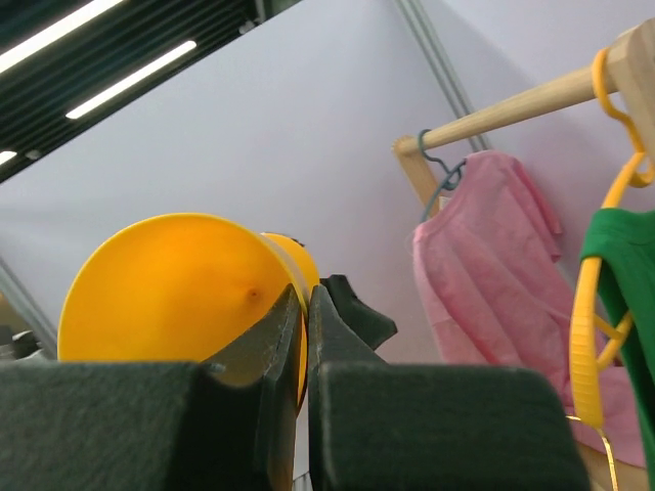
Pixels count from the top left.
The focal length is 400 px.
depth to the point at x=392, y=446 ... 3.0 cm
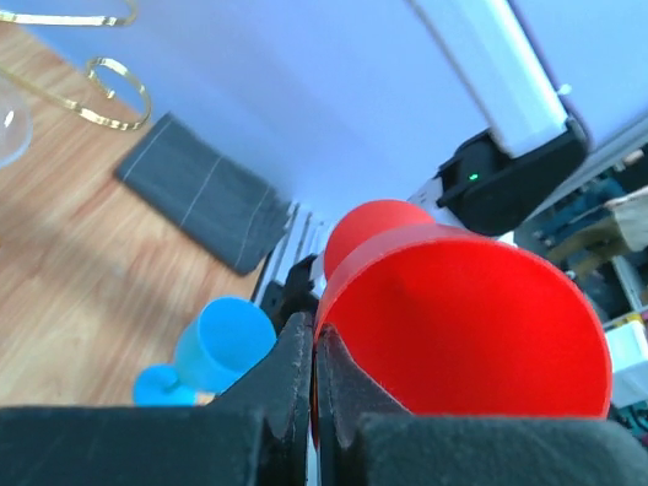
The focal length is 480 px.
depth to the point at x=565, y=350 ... 14.8 cm
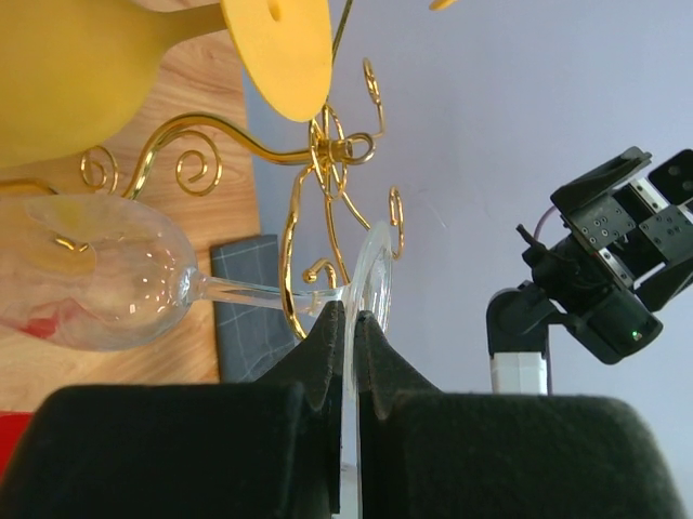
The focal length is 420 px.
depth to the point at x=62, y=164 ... 40.7 cm
